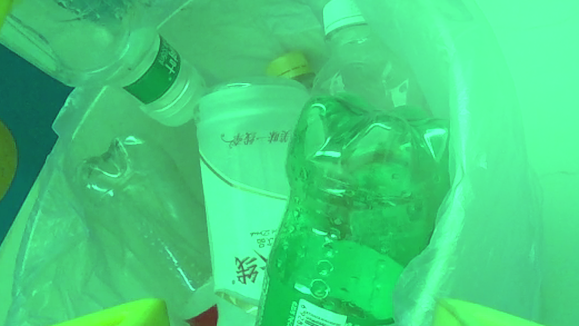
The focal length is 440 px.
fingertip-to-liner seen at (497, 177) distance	0.07 metres
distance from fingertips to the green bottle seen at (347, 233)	0.05 metres
